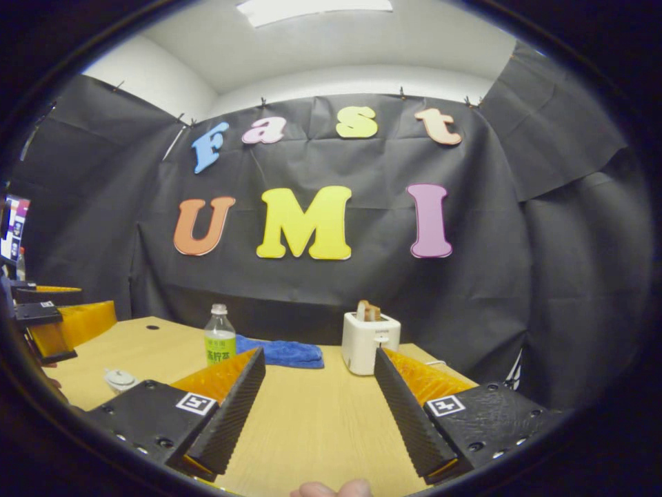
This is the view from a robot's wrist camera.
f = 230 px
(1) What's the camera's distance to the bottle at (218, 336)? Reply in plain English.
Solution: Close to 30.9 cm.
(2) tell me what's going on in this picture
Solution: a two-jawed gripper reaches over a wooden table with a drink bottle, a blue cloth and a white toaster on it, in front of a black curtain with colorful letters.
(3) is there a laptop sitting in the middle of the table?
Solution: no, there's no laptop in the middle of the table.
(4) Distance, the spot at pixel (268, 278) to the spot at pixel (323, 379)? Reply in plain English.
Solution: I get 45.8 cm.
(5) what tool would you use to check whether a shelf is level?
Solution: a spirit level
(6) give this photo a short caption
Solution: gripper facing a tabletop toaster
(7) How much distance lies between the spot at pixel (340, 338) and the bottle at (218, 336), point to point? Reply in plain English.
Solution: That's roughly 49.6 cm.
